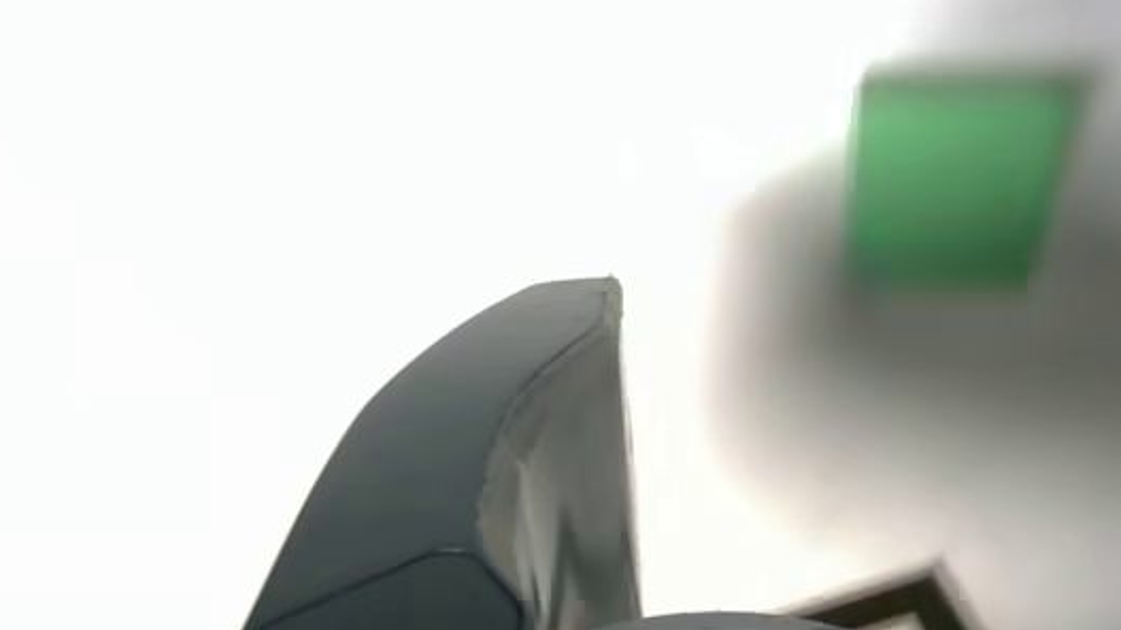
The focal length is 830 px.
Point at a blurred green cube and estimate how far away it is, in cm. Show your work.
Location: (962, 179)
Endpoints: (956, 290), (971, 69)
Span in pixels = √((971 − 956)² + (290 − 69)²) = 222 px
Actual span ≈ 5.4 cm
Depth = focal length × actual span ÷ span in pixels = 830 × 5.4 ÷ 222 = 20.2 cm
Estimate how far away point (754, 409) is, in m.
0.249
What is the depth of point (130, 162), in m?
0.269
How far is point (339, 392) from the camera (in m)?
0.289
